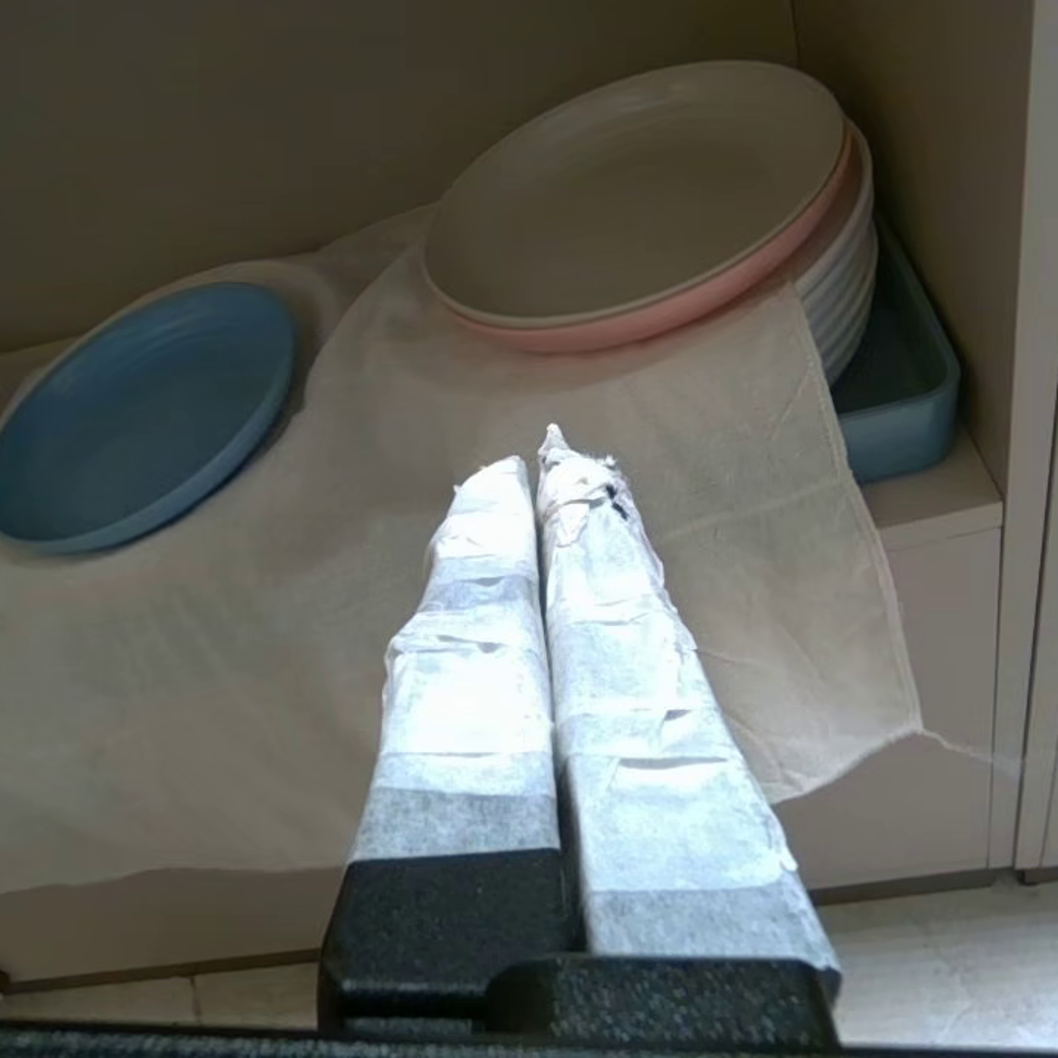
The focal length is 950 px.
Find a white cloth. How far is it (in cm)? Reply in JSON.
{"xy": [31, 722], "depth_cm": 49.9}
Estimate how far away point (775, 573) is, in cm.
40.0
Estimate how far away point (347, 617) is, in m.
0.44
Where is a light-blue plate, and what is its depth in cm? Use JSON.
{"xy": [141, 420], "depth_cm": 54.1}
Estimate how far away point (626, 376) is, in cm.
37.4
